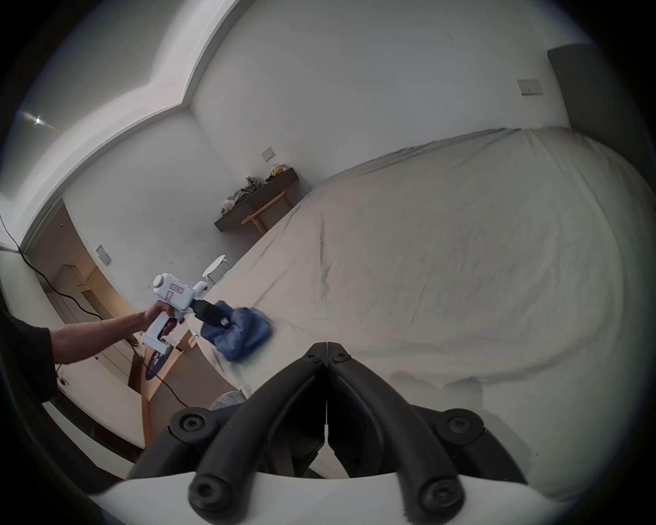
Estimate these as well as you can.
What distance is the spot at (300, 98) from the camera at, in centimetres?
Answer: 114.4cm
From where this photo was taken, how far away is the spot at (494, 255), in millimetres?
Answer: 251mm
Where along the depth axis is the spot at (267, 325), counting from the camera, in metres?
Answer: 0.403m
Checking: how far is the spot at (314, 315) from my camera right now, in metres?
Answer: 0.380m
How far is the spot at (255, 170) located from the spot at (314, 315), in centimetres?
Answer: 207.9cm
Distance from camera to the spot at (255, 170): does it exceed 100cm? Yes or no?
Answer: yes
